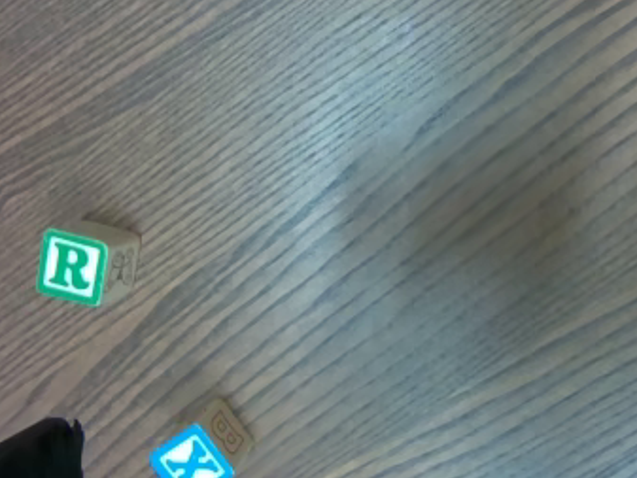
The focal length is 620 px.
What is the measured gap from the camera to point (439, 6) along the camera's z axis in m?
0.267

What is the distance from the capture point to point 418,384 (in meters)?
0.296

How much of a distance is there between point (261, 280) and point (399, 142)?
0.308 feet

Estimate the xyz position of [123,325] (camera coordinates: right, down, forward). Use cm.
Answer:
(-9.4, 4.3, 32.1)

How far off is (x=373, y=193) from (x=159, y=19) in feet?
0.415

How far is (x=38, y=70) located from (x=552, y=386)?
287 mm

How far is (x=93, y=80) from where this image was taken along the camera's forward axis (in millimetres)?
304

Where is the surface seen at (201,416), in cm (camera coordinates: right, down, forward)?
(-5.3, 8.2, 29.6)

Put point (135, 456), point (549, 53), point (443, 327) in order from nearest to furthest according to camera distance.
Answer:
1. point (549, 53)
2. point (443, 327)
3. point (135, 456)

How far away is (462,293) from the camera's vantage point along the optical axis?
28.5 centimetres

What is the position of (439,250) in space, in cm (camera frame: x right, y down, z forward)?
(5.7, 0.5, 28.4)

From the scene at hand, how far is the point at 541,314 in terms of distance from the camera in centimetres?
27.8

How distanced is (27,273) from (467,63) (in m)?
0.238

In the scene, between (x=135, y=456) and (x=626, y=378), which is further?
(x=135, y=456)

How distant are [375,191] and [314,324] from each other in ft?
0.232

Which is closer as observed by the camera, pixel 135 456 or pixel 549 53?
pixel 549 53

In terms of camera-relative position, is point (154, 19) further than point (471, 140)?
Yes

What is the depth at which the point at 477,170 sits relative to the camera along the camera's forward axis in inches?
10.80

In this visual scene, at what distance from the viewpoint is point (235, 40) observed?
288 mm

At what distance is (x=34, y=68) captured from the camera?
1.013 ft

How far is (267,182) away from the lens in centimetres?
29.5

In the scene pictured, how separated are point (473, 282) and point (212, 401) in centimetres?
14.3

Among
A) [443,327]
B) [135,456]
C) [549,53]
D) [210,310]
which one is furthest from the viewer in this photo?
[135,456]
